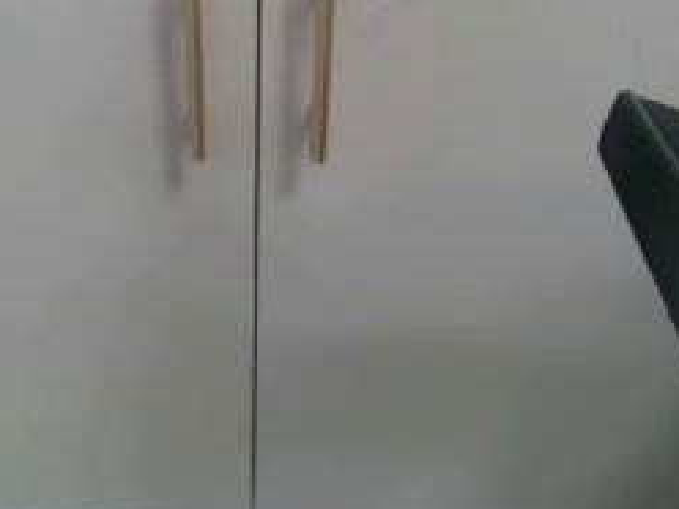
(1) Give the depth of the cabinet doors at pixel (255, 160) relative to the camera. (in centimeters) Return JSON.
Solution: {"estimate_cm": 62.3}
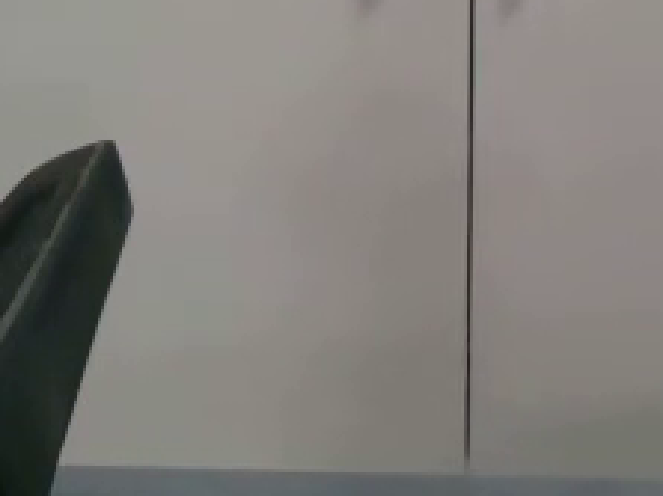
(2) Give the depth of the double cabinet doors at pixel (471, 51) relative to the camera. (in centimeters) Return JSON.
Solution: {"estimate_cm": 56.5}
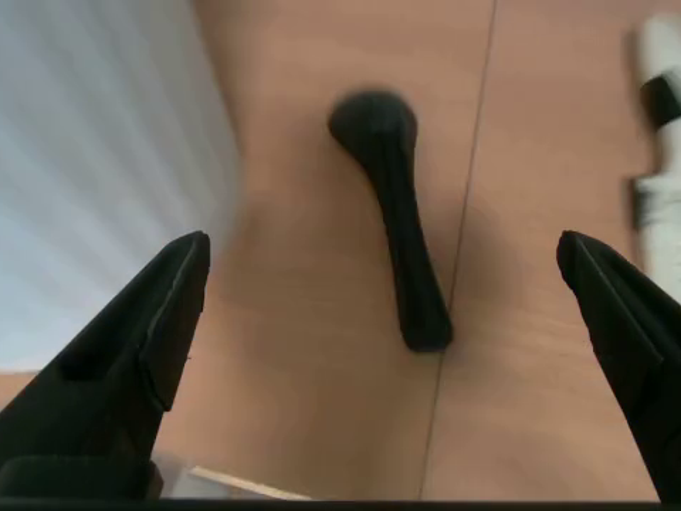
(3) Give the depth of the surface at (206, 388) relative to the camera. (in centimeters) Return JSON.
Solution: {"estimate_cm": 17.7}
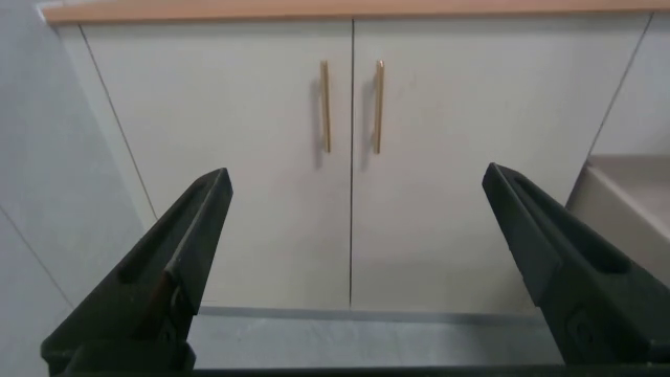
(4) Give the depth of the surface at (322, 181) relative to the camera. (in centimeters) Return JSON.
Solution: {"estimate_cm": 62.3}
